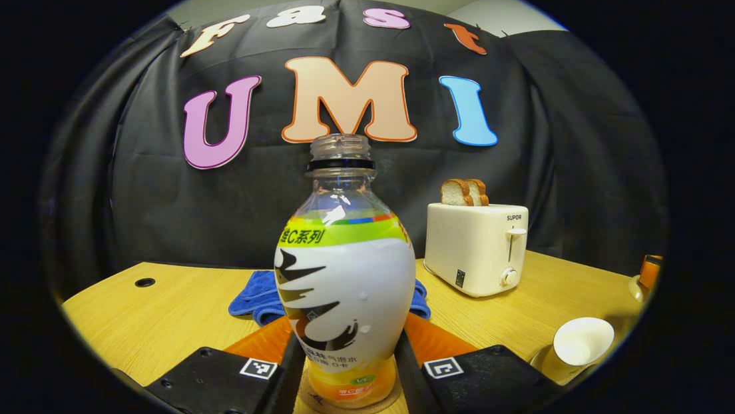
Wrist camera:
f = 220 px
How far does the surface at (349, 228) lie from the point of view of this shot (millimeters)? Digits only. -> 80
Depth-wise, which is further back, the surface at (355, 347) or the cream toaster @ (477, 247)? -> cream toaster @ (477, 247)
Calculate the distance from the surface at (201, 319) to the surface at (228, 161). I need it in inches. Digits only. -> 19.1
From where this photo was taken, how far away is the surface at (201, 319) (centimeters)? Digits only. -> 21.0
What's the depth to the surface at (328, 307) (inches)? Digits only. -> 2.9
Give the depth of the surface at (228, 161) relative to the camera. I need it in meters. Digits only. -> 0.511
